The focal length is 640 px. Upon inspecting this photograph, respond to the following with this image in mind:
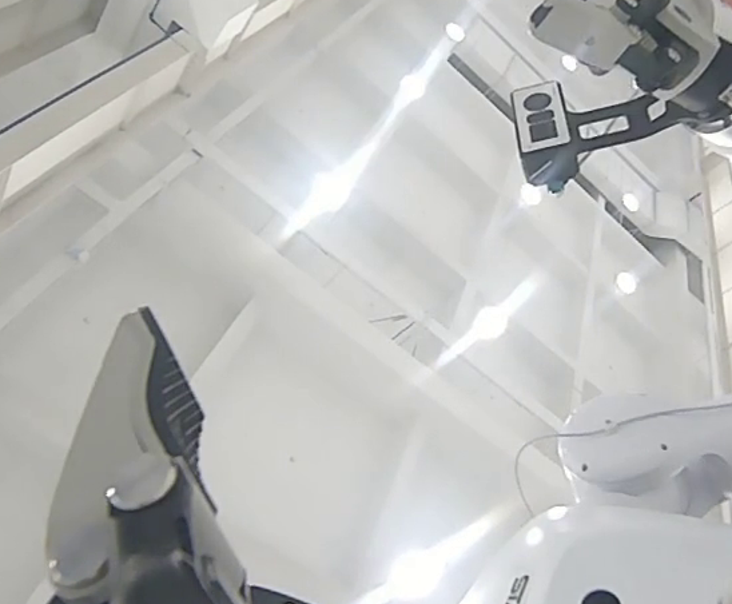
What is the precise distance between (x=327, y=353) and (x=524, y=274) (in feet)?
6.438

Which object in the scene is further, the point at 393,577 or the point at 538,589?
the point at 393,577

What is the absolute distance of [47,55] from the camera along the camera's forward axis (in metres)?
4.121

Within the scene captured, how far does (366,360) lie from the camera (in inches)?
162.66

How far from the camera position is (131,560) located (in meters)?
0.082

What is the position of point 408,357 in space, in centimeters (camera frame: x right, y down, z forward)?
(28.9, 35.7, 423.6)

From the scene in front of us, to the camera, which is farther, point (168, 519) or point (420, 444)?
point (420, 444)

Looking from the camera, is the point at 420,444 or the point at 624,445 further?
the point at 420,444

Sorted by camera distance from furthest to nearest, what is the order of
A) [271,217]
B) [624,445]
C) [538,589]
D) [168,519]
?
[271,217] > [624,445] > [538,589] > [168,519]

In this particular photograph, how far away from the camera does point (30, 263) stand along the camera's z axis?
12.192ft

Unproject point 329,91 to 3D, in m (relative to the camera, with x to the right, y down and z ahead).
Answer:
(-0.281, -1.681, 5.125)

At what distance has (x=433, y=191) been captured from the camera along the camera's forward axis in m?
5.187

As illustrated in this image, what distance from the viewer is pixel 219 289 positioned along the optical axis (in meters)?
4.021

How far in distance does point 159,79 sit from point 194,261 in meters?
1.261

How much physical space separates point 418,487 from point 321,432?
2.218 ft

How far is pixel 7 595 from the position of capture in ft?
9.931

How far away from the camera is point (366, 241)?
4.627 m

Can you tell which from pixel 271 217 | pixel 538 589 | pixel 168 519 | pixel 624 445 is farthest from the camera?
pixel 271 217

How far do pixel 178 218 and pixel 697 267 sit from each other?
15.491ft

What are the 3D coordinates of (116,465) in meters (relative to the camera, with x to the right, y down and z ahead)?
(-0.035, 0.023, 0.096)

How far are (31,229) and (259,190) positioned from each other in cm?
134.7

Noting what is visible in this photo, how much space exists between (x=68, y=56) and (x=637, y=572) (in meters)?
4.661

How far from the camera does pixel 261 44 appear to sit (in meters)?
4.963
